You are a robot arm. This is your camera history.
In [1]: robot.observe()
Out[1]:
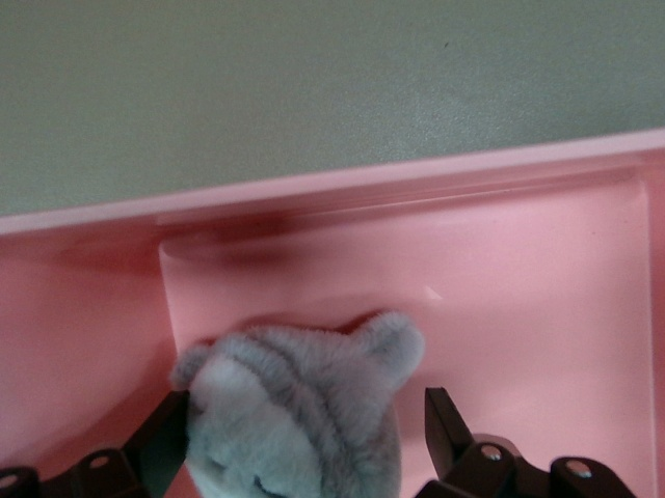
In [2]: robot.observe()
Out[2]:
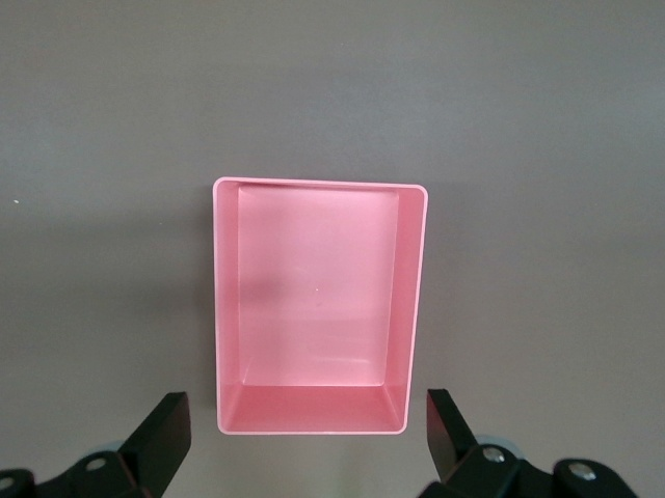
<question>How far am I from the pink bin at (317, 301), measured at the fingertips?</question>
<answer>41.5 cm.</answer>
